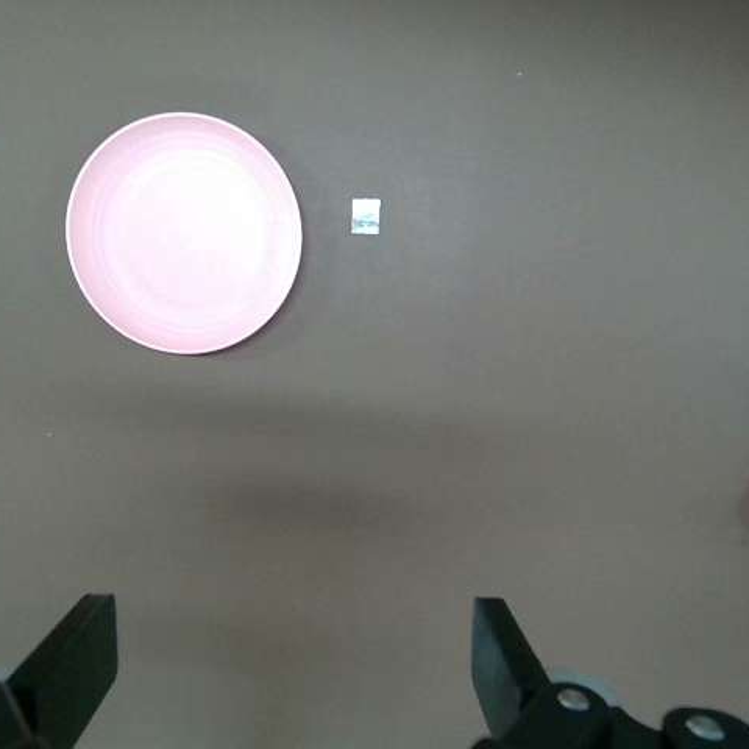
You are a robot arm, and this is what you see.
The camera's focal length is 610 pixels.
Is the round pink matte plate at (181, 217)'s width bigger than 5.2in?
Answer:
Yes
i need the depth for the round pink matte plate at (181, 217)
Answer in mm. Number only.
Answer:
522
